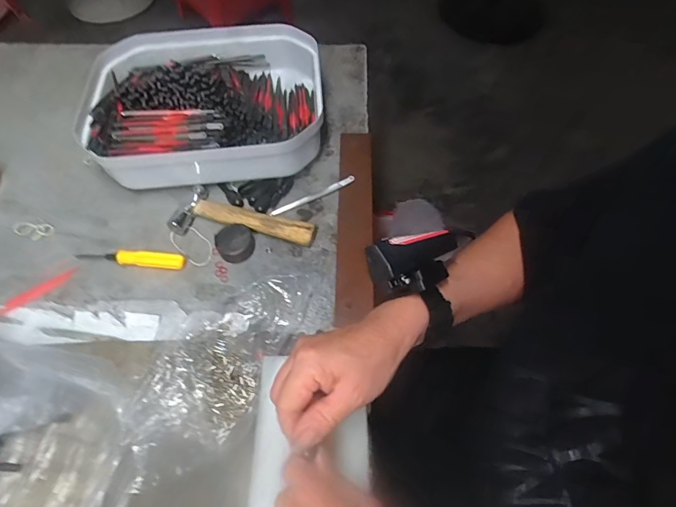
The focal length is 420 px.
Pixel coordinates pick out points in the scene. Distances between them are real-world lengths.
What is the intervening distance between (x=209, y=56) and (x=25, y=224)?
31.2cm

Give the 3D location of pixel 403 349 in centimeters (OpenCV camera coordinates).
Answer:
(4.8, 6.9, 30.7)

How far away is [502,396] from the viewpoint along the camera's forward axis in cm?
28.2

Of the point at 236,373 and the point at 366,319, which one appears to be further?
the point at 236,373

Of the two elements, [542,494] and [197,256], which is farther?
[197,256]

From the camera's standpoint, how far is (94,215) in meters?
0.49

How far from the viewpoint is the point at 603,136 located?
5.479 ft

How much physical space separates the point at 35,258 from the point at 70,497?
0.25 m

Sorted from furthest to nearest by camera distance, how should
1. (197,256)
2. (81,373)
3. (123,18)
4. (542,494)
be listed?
(123,18) → (197,256) → (81,373) → (542,494)

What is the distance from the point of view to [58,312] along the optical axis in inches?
16.81

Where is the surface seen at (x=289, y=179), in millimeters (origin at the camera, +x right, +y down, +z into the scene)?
(-58, -88, 505)

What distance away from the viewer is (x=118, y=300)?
43.5cm

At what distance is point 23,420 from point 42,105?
0.45 meters

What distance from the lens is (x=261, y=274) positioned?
1.444 ft

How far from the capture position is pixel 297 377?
11.49 inches

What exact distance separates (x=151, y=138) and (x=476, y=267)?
369 mm

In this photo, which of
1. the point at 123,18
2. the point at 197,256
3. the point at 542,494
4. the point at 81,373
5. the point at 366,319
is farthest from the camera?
the point at 123,18

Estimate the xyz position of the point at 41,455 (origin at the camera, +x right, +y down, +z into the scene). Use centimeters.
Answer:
(-25.0, 17.0, 35.8)

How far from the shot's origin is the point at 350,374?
29.2cm

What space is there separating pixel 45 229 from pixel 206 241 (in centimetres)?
18.5

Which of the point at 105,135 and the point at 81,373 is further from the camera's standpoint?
the point at 105,135

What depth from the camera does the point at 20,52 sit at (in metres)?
0.67

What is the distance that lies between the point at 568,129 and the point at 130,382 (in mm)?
1795
